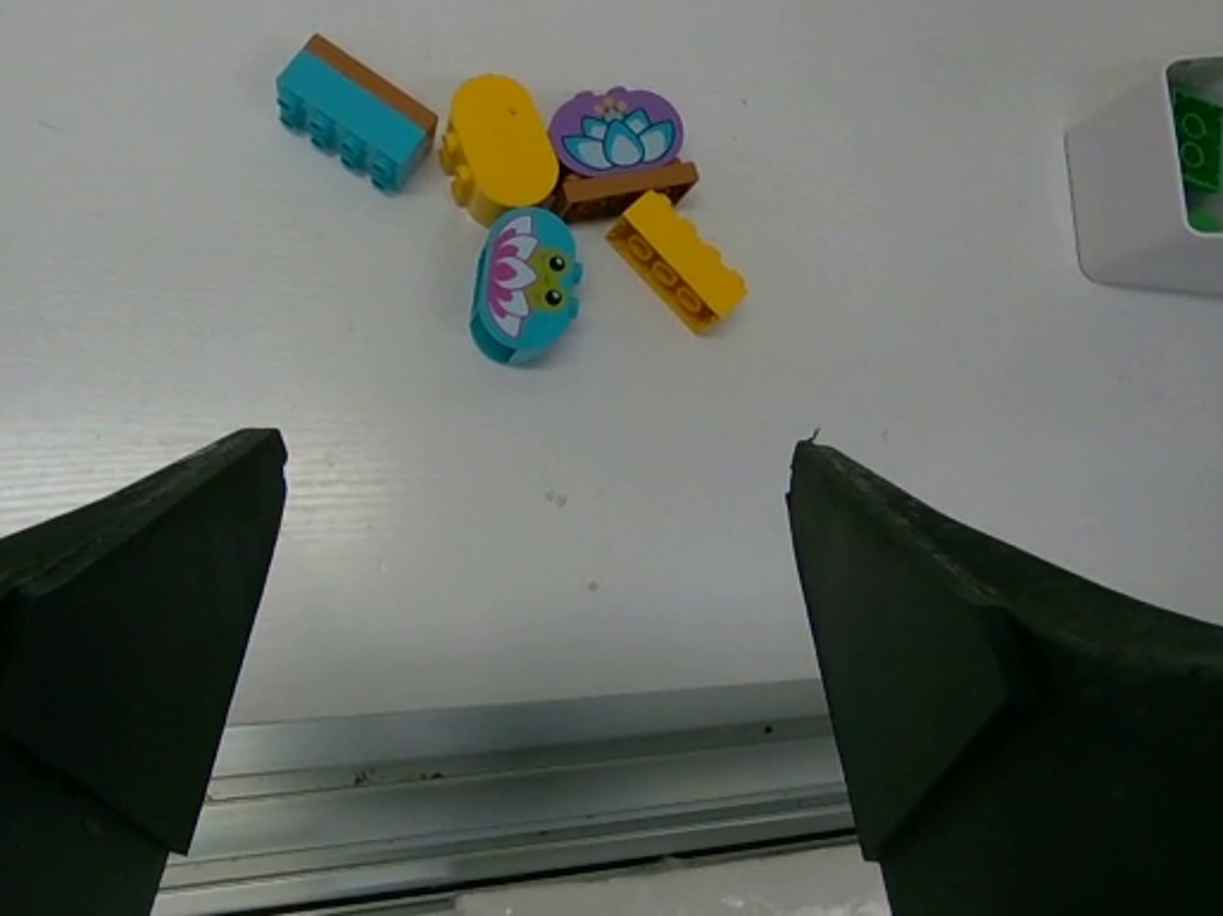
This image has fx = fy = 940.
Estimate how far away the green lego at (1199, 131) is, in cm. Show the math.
Actual size ≈ 4.7 cm
Edges: (1199, 96), (1199, 189)
Apparent size = 189 - 96 = 93 px
Distance from the camera = focal length · actual size / apparent size = 940 · 4.7 / 93 = 47.5 cm
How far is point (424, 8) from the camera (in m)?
0.442
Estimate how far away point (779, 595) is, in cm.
41.7
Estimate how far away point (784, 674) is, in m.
0.410
